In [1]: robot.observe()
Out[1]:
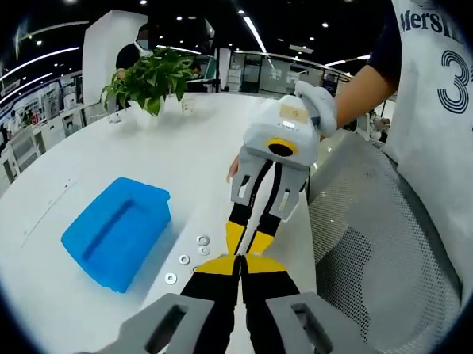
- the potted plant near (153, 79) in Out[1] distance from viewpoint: 44.9 centimetres
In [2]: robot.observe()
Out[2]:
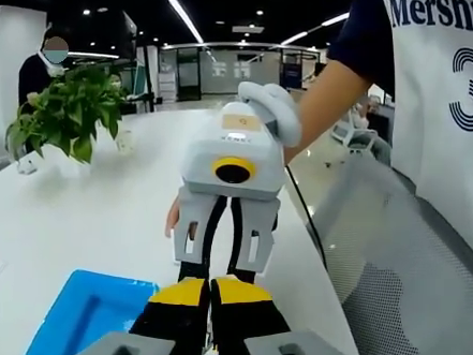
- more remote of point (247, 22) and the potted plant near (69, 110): point (247, 22)
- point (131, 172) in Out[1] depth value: 35.4 centimetres
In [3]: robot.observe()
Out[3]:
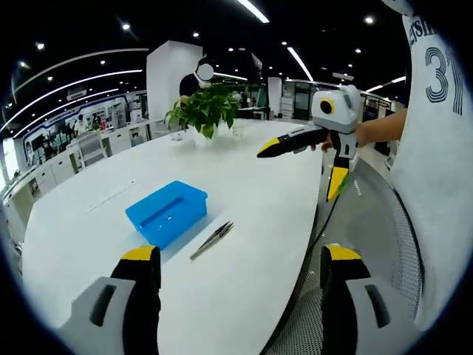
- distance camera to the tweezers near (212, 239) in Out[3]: 29.0 centimetres
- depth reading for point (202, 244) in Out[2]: 17.3 centimetres
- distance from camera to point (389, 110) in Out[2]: 316.7 centimetres
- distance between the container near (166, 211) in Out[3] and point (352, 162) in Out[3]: 40.4 centimetres
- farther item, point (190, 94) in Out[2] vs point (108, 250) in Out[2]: point (190, 94) in Out[2]
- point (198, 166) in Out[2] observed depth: 15.5 centimetres
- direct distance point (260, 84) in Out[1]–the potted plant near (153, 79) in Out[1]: 519.7 centimetres
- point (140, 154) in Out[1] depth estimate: 42.7 centimetres
